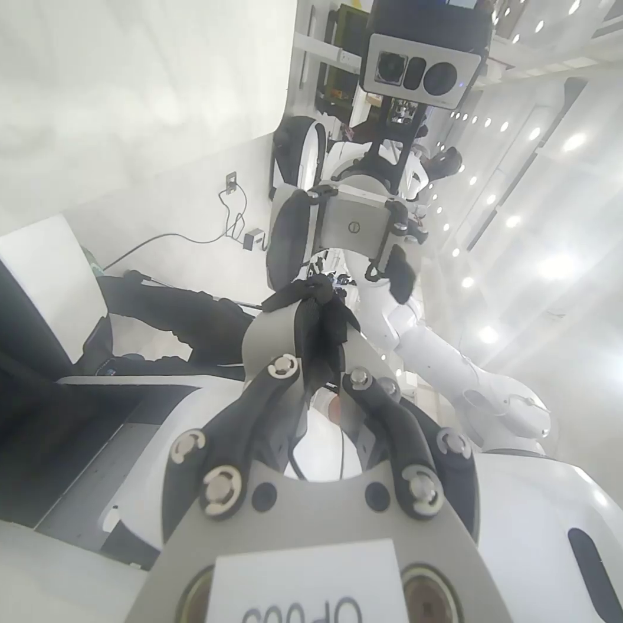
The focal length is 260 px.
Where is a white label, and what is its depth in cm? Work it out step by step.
Pixel: (351, 583)
Endpoints: (213, 581), (400, 581)
Size in the image = 400 − 213 = 187 px
Real size ≈ 3.3 cm
Depth = focal length × real size ÷ size in the image = 260 × 3.3 ÷ 187 = 4.6 cm
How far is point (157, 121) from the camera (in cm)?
22.3
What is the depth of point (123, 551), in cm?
24.4
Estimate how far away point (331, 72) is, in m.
2.31
